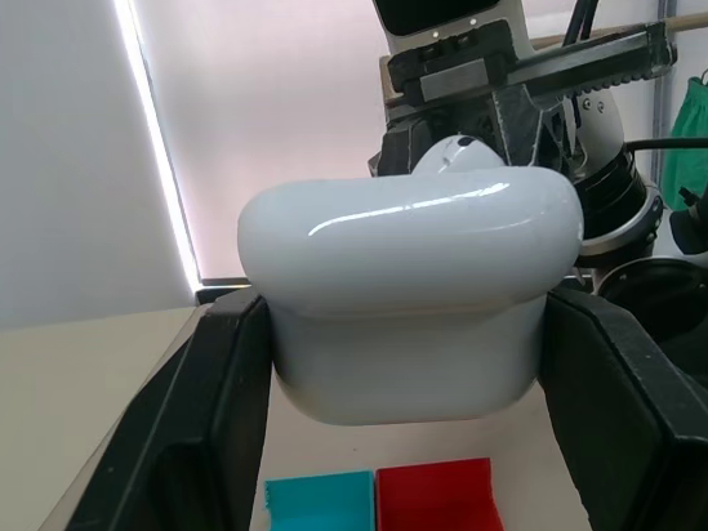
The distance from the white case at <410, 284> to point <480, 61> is 9.3 cm.
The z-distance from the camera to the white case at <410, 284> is 7.6 cm.
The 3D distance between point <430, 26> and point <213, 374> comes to 13.1 cm.
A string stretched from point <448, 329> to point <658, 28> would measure 10.7 cm.
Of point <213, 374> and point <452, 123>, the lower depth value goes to point <213, 374>.
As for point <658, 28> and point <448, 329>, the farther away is point <658, 28>.
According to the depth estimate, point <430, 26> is 15.6 cm from the camera.
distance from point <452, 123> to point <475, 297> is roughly 8.1 cm
